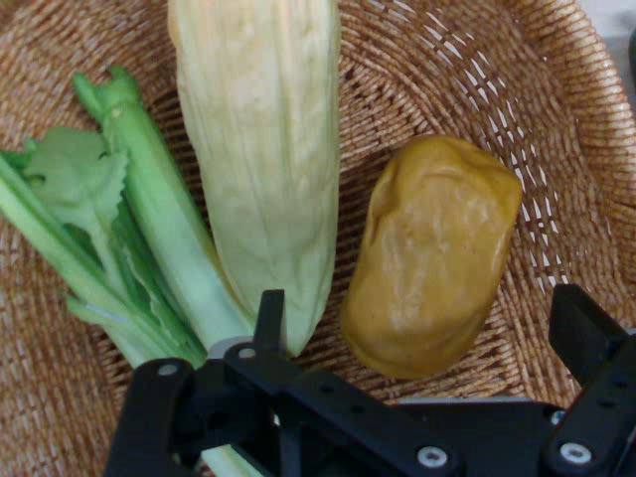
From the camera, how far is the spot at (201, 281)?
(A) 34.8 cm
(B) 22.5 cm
B
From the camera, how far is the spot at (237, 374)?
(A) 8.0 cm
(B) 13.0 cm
B
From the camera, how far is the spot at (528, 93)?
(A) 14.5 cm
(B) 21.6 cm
B
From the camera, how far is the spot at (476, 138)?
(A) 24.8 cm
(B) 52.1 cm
A
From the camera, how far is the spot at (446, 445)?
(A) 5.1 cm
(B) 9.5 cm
B
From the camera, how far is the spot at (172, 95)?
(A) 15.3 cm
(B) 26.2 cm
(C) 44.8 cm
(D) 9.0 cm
B
